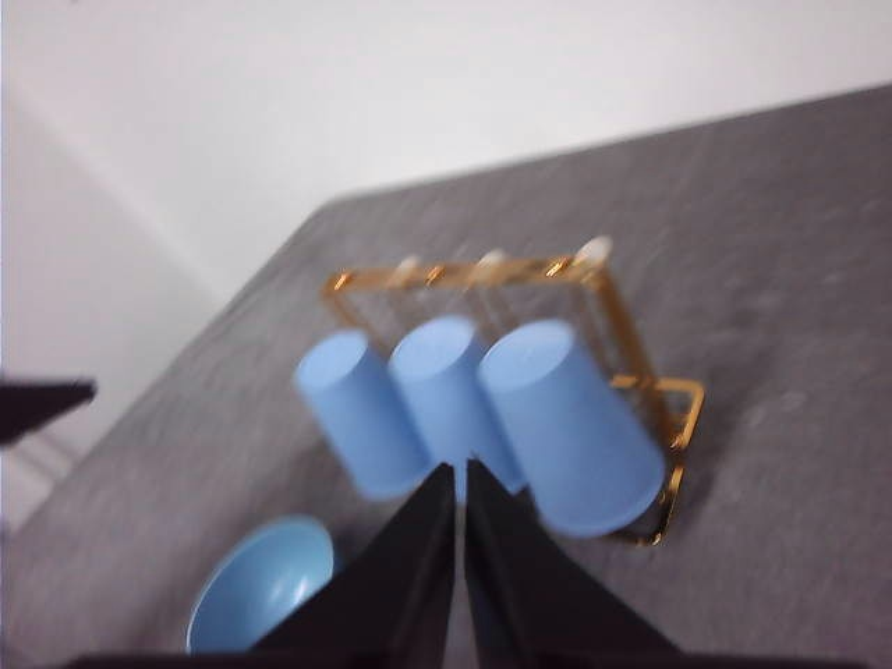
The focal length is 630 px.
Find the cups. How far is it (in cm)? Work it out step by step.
Pixel: (572, 425)
Edges: (522, 326), (622, 527)
Size in pixels = √((622 − 522)² + (527 − 326)²) = 225 px
Actual size ≈ 12.5 cm
Depth = focal length × actual size ÷ size in pixels = 630 × 12.5 ÷ 225 = 35.0 cm
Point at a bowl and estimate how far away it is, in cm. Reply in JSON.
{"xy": [266, 593], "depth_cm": 48.3}
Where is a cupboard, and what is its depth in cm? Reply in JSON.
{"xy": [679, 420], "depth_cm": 44.0}
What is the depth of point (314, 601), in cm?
7.6
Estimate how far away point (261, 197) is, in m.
1.183
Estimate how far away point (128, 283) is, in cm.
147.2
